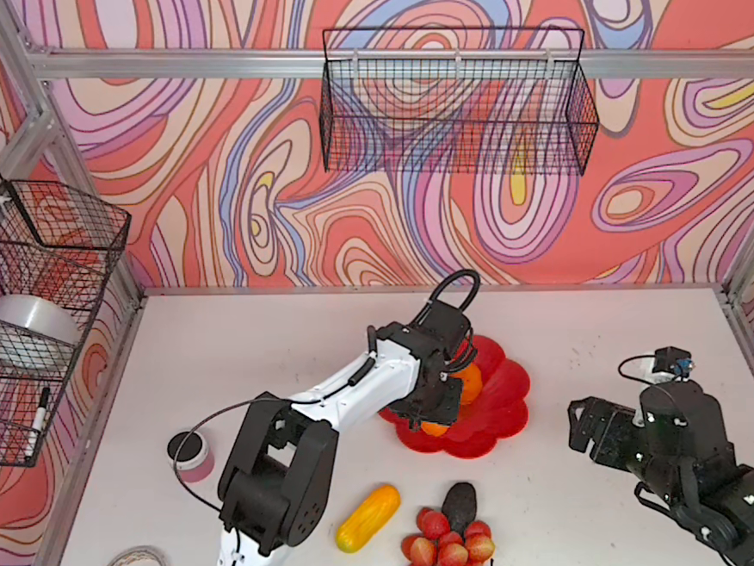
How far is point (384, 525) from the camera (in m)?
0.920
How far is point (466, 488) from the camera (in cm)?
92.8
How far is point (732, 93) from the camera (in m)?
0.990
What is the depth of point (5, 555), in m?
0.883
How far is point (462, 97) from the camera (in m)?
0.993
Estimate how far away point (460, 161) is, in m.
1.088
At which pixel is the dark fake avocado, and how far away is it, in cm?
(460, 504), 90.6 cm
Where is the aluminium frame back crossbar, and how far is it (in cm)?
(40, 63), 90.7 cm
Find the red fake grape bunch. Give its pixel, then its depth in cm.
(441, 562), 81.1 cm
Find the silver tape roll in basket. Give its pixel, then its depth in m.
(21, 332), 0.712 m
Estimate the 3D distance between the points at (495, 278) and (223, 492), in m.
0.798
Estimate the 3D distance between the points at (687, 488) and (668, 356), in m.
0.168
